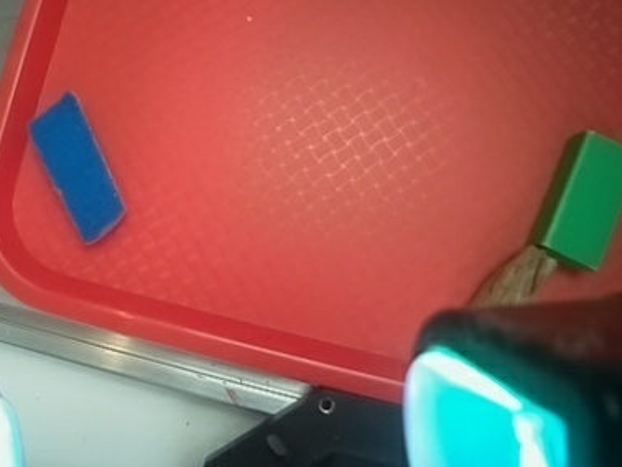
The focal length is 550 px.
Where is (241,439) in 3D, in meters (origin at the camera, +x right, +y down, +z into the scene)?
(-0.031, 0.093, 0.247)

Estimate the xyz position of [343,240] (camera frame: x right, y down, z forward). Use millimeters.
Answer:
(16, 4, 271)

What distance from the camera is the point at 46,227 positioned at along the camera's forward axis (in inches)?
10.17

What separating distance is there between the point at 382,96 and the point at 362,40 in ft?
0.10

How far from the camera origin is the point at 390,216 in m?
0.27

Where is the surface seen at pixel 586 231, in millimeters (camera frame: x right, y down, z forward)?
(127, -1, 268)

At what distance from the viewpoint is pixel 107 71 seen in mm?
267

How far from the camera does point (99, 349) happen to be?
25.8 centimetres

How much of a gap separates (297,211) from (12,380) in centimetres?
16.7

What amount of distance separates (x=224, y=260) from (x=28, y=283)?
0.10m

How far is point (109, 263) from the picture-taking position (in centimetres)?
26.0

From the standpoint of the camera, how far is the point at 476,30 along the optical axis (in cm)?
28.4

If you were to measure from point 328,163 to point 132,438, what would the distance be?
165 mm

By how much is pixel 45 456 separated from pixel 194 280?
0.12 meters

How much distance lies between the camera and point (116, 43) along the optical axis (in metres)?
0.27

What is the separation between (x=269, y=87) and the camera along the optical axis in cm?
27.3

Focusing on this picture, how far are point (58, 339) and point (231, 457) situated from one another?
10.2cm

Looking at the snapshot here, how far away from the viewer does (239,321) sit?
0.864 ft
